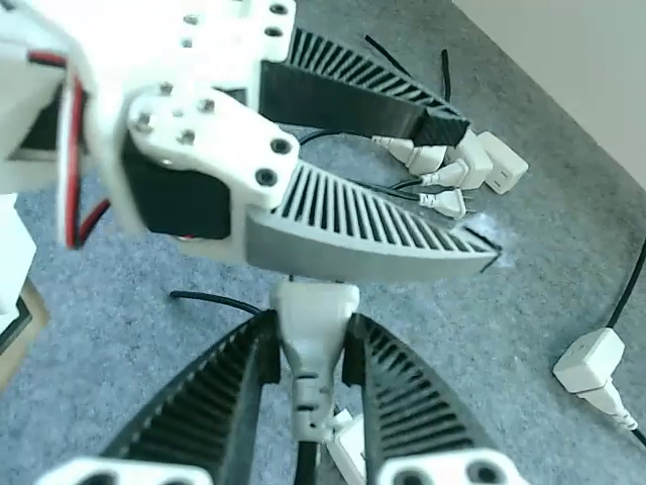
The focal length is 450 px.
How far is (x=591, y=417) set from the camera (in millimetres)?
308

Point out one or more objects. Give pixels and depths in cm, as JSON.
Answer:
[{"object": "white plug", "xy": [312, 348], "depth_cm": 12.0}]

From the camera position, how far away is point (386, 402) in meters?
0.093

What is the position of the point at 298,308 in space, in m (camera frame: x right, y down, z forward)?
(-0.009, 0.017, 0.121)

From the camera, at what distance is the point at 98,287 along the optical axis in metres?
0.258

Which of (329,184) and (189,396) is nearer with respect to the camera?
(189,396)

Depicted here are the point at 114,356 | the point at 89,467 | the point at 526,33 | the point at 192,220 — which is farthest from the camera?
the point at 526,33

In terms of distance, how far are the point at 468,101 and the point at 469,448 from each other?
1.401ft

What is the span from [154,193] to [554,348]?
315mm

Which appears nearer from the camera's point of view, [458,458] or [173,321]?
[458,458]

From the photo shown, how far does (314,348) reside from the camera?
0.120 meters

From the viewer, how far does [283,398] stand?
0.843 ft

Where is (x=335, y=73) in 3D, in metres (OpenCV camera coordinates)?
(0.001, -0.050, 0.135)

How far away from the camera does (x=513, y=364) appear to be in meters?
0.311

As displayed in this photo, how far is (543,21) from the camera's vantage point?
1.556 feet

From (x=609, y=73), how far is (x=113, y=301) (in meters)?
0.479

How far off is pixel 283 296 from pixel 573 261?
335mm

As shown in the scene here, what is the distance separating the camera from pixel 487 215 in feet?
1.240
